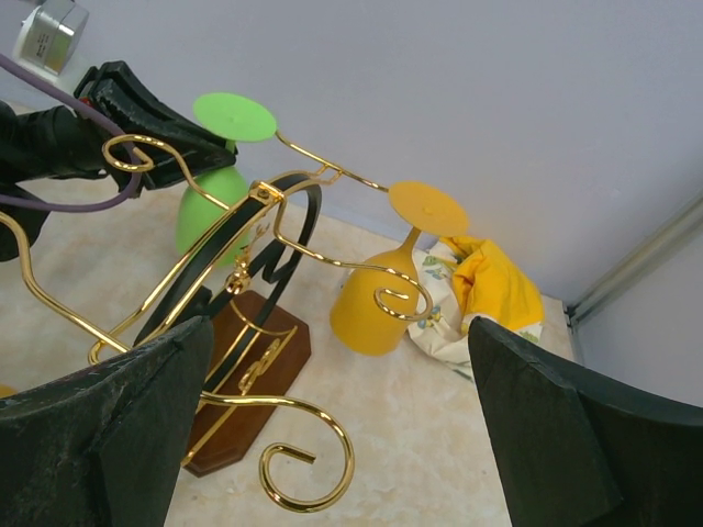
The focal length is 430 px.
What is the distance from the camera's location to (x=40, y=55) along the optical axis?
11.91 inches

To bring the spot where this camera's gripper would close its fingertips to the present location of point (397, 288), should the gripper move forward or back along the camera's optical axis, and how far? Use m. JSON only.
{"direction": "forward", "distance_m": 0.261}

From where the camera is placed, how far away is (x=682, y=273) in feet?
2.017

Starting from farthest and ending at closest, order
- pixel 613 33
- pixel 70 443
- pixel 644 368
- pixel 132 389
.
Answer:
pixel 644 368
pixel 613 33
pixel 132 389
pixel 70 443

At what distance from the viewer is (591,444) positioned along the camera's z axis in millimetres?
76

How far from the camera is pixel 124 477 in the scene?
9.1 cm

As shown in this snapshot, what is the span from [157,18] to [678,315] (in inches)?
32.71

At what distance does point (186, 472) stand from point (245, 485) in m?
0.059

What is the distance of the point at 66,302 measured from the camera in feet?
1.603

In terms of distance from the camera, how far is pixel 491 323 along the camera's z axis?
135 mm

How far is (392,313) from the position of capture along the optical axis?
409 millimetres

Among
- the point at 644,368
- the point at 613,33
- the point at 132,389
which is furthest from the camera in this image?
the point at 644,368

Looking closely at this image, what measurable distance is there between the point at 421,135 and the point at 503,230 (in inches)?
8.59

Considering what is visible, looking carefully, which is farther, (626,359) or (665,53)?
(626,359)

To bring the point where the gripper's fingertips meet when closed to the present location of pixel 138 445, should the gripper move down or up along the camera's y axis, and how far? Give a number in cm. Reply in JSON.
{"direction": "down", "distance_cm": 2.0}

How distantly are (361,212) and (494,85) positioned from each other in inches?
11.28

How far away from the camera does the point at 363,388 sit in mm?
536

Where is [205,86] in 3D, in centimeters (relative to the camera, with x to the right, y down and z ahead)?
(-21.6, -26.9, 63.5)

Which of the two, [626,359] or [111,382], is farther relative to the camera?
[626,359]

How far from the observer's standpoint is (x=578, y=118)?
572 millimetres

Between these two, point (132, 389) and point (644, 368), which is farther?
point (644, 368)

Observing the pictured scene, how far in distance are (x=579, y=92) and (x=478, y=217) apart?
0.231 meters

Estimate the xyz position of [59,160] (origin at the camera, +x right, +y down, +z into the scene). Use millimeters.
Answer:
(-252, -92, 368)

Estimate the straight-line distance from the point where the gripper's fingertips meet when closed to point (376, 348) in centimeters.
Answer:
31.2

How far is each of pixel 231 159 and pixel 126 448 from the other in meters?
0.359

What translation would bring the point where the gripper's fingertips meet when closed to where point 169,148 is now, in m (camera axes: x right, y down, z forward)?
(-0.157, -0.125, 0.229)

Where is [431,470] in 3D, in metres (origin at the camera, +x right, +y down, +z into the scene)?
(0.092, 0.235, 0.495)
